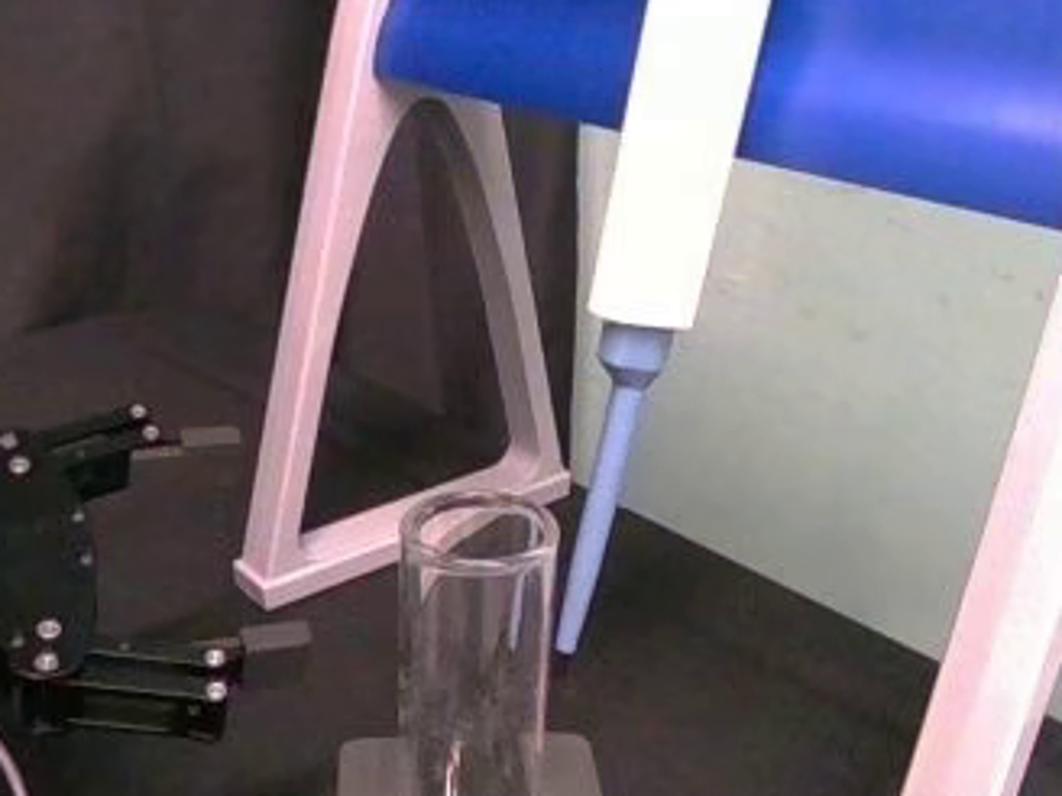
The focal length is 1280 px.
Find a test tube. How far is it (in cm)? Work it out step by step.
Pixel: (467, 622)
Endpoints: (405, 763), (538, 764)
Span in the image = √((538 − 405)² + (764 − 763)²) = 133 px
Physical span ≈ 1.5 cm
Depth = focal length × physical span ÷ span in the image = 1280 × 1.5 ÷ 133 = 14.4 cm
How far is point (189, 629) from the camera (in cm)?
49.7
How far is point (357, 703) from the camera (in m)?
0.45
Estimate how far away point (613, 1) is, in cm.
36.6
